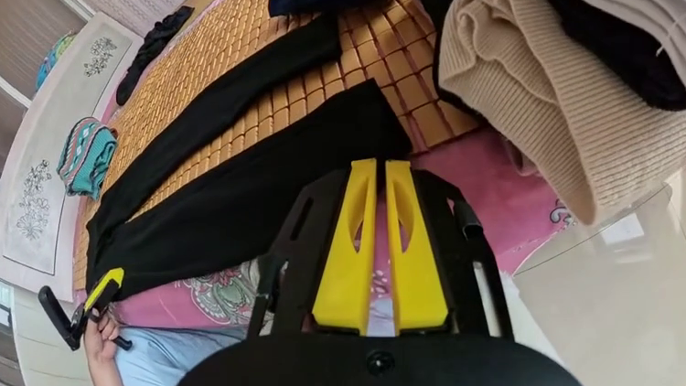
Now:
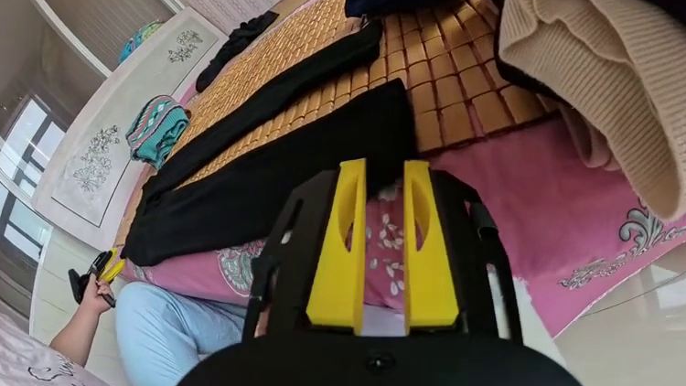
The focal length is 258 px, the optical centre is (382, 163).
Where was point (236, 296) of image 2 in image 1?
[215, 325]
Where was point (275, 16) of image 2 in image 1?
[190, 10]
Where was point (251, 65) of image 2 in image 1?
[173, 71]
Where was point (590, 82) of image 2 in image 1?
[522, 117]
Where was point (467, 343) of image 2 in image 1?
on the gripper
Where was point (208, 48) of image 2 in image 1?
[122, 54]
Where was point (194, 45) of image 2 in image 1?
[108, 53]
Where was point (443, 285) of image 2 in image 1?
moved
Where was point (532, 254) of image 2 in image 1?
hidden
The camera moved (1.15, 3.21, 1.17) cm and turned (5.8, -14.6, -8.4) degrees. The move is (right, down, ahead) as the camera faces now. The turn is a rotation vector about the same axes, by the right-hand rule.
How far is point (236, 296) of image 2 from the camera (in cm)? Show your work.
Match in image 1: (215, 325)
Lens distortion: too large to triangulate
Estimated depth ≈ 24.1 cm
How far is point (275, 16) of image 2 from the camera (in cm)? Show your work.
Match in image 1: (190, 10)
Lens distortion: too large to triangulate
Estimated depth ≈ 103.9 cm
